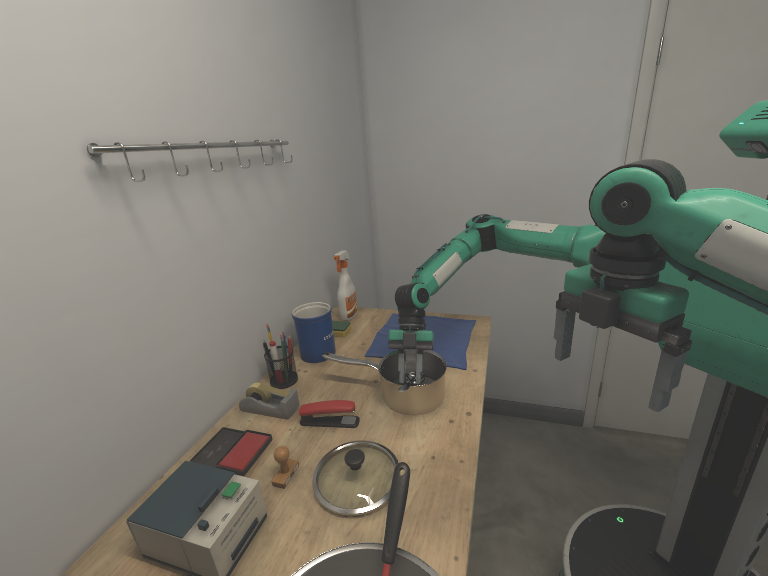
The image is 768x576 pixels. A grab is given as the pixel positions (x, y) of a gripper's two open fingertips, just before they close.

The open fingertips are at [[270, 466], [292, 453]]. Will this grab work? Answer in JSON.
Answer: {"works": true}

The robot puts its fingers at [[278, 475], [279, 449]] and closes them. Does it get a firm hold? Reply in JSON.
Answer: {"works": true}

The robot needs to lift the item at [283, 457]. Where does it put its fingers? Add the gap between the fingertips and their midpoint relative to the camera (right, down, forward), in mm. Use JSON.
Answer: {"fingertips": [[271, 468], [294, 454]], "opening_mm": 51, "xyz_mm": [-206, 353, 751]}

